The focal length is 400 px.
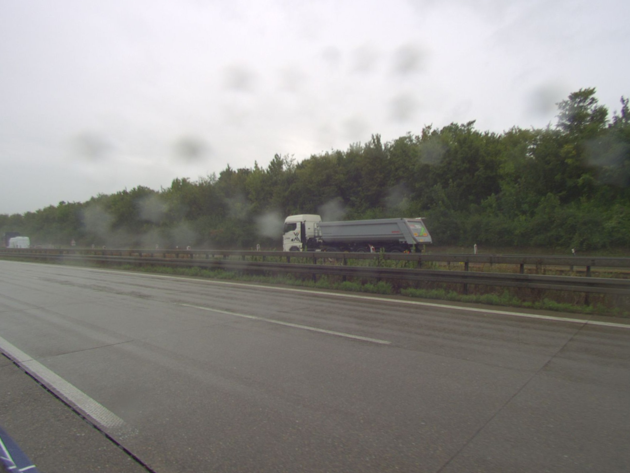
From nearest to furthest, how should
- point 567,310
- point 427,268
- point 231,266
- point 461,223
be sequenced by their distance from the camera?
point 567,310, point 427,268, point 231,266, point 461,223

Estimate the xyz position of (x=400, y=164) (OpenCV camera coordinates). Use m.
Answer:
(9.29, -7.65, 43.43)

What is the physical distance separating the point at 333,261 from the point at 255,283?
10.3 feet

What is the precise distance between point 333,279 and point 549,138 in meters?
29.6

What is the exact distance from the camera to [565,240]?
98.0ft

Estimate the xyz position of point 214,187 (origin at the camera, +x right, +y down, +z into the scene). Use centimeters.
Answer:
(-1662, -780, 6522)

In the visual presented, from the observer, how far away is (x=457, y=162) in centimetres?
3932

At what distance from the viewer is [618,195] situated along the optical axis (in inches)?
1165

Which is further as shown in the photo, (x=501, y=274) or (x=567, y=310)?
(x=501, y=274)

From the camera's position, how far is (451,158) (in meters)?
39.5

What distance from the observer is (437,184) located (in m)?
36.7

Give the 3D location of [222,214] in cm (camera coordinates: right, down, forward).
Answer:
(-1479, -345, 6287)

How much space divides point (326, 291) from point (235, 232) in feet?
146

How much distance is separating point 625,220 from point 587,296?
24964 mm

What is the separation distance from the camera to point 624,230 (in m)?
27.6

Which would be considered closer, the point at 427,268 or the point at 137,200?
the point at 427,268

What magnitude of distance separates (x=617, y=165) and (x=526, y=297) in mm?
27374

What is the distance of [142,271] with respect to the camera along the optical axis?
19.4 m

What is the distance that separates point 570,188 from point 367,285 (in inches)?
1165

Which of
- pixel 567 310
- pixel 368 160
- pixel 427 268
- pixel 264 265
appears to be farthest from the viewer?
pixel 368 160

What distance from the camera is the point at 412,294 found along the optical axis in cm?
1050

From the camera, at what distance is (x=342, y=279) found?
12319 millimetres

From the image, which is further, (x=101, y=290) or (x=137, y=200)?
(x=137, y=200)
